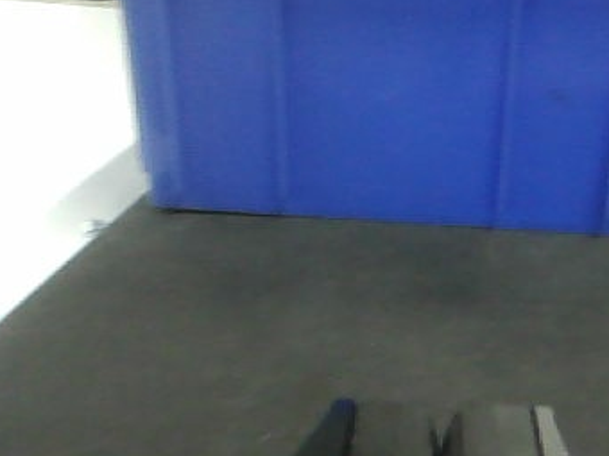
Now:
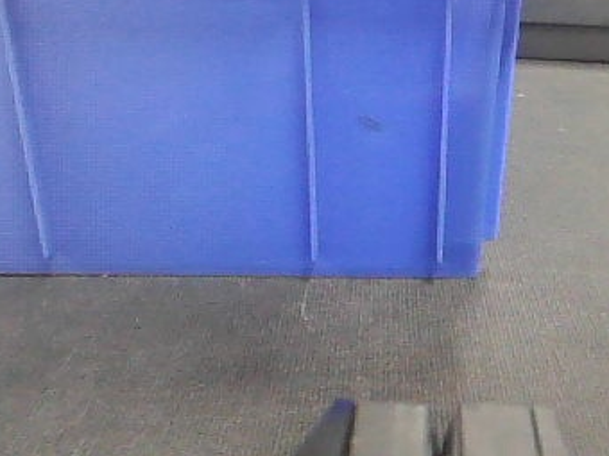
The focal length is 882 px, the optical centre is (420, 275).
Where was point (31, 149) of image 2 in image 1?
[282, 108]
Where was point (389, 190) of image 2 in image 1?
[569, 155]
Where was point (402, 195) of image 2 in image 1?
[579, 160]
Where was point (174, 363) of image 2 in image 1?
[394, 284]
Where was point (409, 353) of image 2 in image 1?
[585, 289]
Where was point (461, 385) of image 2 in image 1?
out of view
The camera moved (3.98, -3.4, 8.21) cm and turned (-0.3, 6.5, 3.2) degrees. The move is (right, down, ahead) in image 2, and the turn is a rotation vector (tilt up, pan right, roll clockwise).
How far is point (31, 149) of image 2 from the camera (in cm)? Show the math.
Match in image 1: (282, 108)
Lens distortion: small
Without the rotation = (282, 108) rotated by (0.3, -6.5, -3.2) degrees = (167, 110)
Shift in x = 167 - 31 = 136 px
Pixels from centre = 167 - 420 = -253 px
Depth = (focal length × move right - pixels from centre × move ahead) / shift = (882 × 3.98 - (-253) × 8.21) / 136 = (3510.36 - (-2077.13)) / 136 = 5587.49 / 136 = 41.1 cm
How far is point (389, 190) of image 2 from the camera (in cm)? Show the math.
Match in image 1: (569, 155)
Lens distortion: small
Without the rotation = (569, 155) rotated by (0.3, -6.5, -3.2) degrees = (461, 147)
Shift in x = 461 - 389 = 72 px
Pixels from centre = 461 - 420 = 41 px
Depth = (focal length × move right - pixels from centre × move ahead) / shift = (882 × 3.98 - 41 × 8.21) / 72 = (3510.36 - 336.61) / 72 = 3173.75 / 72 = 44.1 cm
